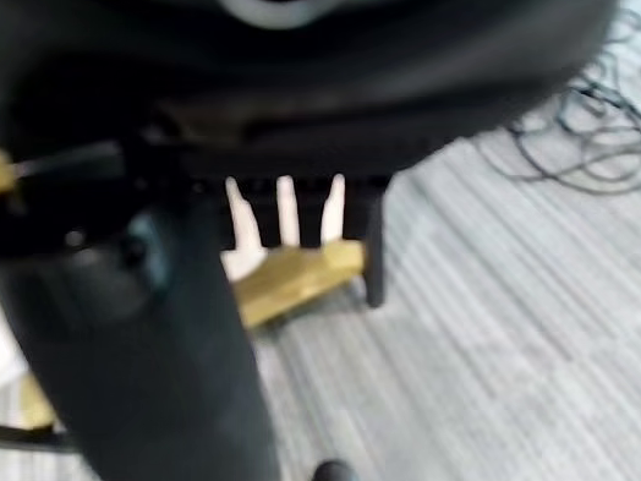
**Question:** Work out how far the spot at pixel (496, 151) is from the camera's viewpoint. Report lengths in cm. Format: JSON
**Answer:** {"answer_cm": 70.0}

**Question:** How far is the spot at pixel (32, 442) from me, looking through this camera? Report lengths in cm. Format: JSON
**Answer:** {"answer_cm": 46.0}

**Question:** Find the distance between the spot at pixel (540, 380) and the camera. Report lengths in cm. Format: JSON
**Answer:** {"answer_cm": 51.0}

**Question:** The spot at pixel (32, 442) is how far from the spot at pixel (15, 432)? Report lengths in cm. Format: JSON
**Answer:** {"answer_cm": 2.9}

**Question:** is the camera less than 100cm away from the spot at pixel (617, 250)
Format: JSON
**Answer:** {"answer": true}

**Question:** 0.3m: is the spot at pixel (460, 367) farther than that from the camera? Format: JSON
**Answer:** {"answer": true}

